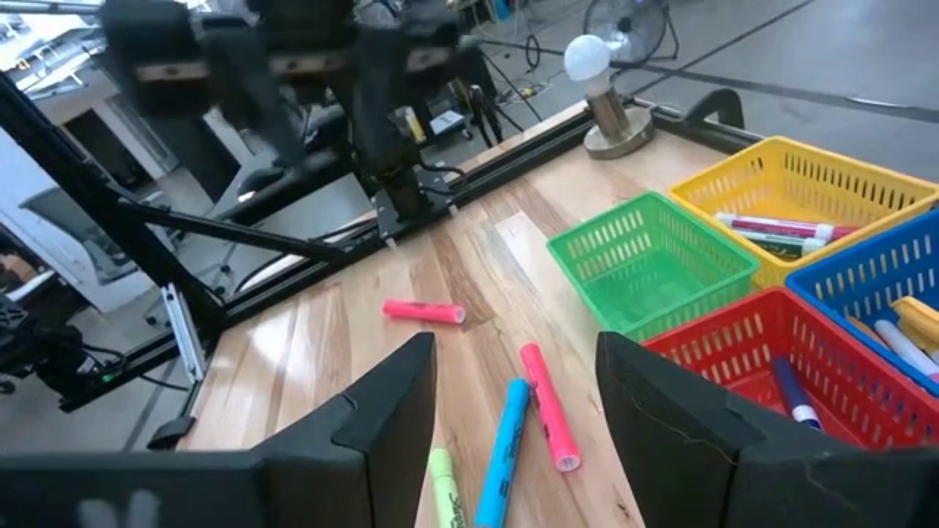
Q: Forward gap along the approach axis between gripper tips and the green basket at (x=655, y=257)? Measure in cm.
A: roughly 33.0 cm
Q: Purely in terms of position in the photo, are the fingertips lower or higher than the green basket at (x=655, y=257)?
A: lower
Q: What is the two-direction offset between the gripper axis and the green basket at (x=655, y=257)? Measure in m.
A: right 0.163 m, then down 0.095 m
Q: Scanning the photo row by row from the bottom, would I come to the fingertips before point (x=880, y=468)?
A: no
